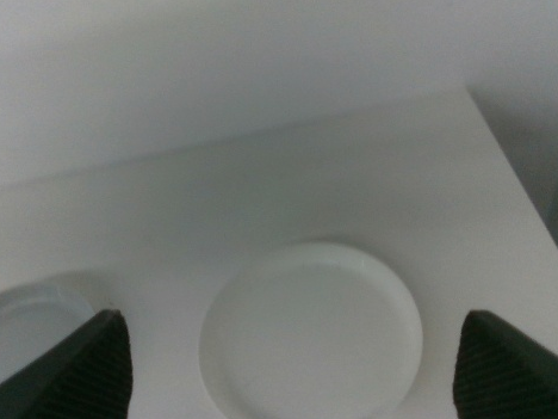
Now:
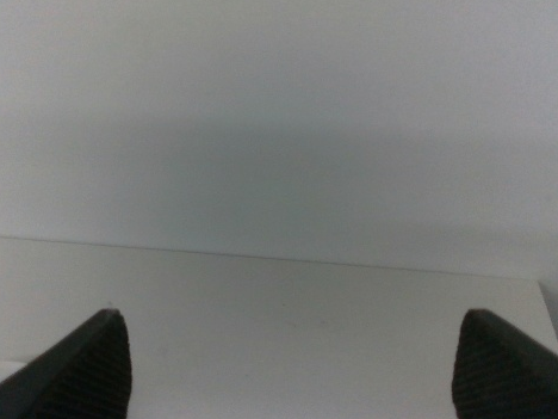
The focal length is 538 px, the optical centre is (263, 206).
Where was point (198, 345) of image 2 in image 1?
[180, 220]
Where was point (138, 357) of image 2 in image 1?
[131, 245]
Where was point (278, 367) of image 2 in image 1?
[255, 215]
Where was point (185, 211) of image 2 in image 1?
[132, 109]
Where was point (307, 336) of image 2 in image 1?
[274, 183]
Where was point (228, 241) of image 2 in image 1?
[182, 126]
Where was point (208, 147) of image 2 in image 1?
[129, 36]
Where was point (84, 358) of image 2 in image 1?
on the gripper
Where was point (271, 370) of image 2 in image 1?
[249, 220]
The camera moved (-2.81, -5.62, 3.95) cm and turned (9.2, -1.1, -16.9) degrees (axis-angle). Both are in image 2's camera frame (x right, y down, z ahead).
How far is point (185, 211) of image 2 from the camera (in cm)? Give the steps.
In image 1: (132, 109)
Lens distortion: small
With the camera's turn undone = (132, 109) rotated by (-9.2, 1.1, 16.9) degrees = (166, 164)
Disparity in y = 164 − 211 = -47 px
Pixels from centre = 164 − 206 = -42 px
Depth = (focal length × move down − pixels from centre × move ahead) ÷ disparity = (538 × (-5.62) − (-42) × 3.95) ÷ (-47) = (-3023.56 − (-165.9)) ÷ (-47) = -2857.66 ÷ (-47) = 60.8 cm
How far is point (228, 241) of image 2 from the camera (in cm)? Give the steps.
In image 1: (182, 126)
Lens distortion: small
With the camera's turn undone = (182, 126) rotated by (-9.2, 1.1, 16.9) degrees = (207, 194)
Disparity in y = 194 − 241 = -47 px
Pixels from centre = 194 − 206 = -12 px
Depth = (focal length × move down − pixels from centre × move ahead) ÷ disparity = (538 × (-5.62) − (-12) × 3.95) ÷ (-47) = (-3023.56 − (-47.4)) ÷ (-47) = -2976.16 ÷ (-47) = 63.3 cm
